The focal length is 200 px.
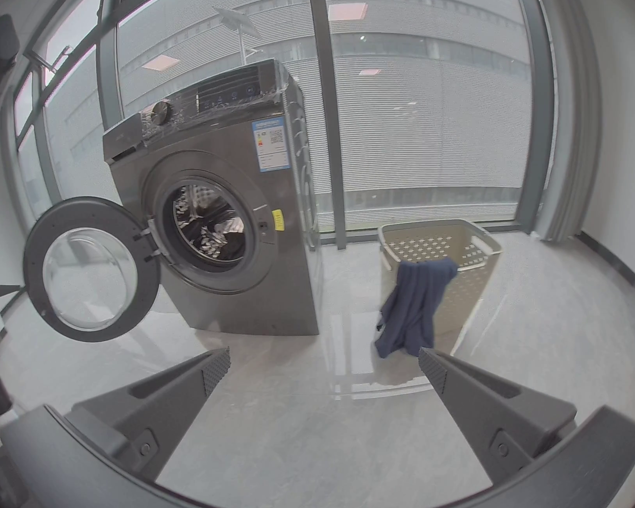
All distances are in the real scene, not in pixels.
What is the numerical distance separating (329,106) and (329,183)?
44.4cm

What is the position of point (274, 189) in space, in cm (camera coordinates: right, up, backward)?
(-9.9, 14.9, -44.9)

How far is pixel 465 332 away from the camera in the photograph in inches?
25.43

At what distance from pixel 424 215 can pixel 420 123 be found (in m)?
0.617

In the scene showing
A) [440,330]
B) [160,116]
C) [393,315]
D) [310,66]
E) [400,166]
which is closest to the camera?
[160,116]

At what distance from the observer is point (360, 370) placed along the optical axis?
61.5 cm

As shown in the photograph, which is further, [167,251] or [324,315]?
[324,315]

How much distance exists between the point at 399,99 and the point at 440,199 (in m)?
0.711

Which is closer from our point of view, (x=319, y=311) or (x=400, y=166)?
(x=319, y=311)

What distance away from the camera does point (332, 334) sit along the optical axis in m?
0.755

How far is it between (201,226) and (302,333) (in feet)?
2.044

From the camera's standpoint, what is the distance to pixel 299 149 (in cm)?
49.2

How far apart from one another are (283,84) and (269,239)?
0.369 metres

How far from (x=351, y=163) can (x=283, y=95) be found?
88.5 centimetres

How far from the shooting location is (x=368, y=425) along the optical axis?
458 mm

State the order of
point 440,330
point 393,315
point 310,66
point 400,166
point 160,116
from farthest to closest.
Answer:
point 400,166 → point 310,66 → point 440,330 → point 393,315 → point 160,116

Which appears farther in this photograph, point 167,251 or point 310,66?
point 310,66

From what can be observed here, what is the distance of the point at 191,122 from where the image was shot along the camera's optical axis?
14.17 inches

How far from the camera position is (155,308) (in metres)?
0.944

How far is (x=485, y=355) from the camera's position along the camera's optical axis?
1.795 feet

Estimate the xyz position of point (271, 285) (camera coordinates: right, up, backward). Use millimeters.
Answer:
(-139, -95, -609)

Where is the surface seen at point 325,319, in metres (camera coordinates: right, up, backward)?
(0.034, -0.273, -0.821)

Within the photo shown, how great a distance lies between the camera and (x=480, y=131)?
3.141ft
